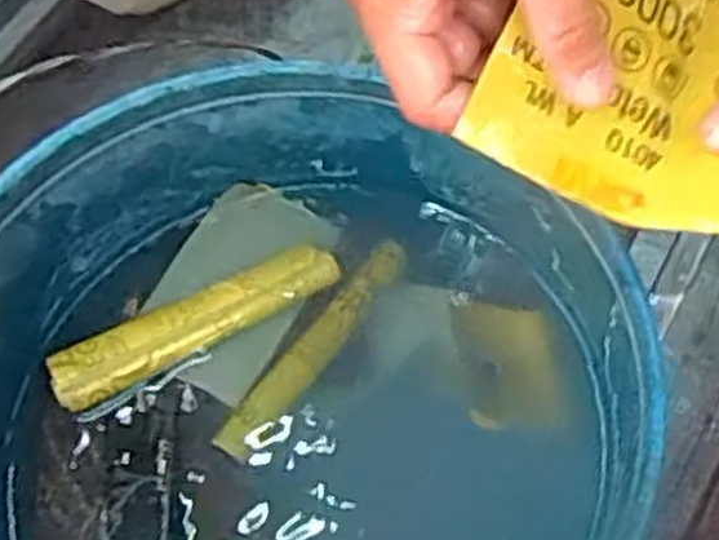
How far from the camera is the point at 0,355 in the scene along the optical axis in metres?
0.500

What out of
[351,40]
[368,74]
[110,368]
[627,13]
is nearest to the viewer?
[627,13]

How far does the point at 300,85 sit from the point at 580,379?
0.197 m

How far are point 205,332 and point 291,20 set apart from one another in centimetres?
138.3

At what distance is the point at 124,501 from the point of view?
1.615 feet

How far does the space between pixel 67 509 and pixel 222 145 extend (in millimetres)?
186

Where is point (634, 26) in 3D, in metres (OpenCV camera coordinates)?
(0.100, -0.089, 0.353)

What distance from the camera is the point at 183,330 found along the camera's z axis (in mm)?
513

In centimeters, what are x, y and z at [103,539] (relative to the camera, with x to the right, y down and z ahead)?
(-11.6, 12.5, 48.2)

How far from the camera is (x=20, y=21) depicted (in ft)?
4.139

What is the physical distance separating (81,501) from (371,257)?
0.606 ft

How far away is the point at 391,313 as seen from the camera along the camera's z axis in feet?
1.740

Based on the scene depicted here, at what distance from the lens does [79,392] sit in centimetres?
49.9

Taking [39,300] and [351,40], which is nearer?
[39,300]

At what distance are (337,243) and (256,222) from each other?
44mm

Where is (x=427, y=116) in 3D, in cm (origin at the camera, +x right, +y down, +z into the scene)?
(2.4, -5.2, 34.3)

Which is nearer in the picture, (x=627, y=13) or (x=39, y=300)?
(x=627, y=13)

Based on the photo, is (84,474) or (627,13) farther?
(84,474)

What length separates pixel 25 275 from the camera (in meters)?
0.489

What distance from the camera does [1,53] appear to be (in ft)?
4.126

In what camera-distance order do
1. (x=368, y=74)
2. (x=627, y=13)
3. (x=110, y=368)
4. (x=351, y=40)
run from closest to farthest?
1. (x=627, y=13)
2. (x=368, y=74)
3. (x=110, y=368)
4. (x=351, y=40)

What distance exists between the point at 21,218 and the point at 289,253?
128 mm

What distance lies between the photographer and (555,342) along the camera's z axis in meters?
0.498
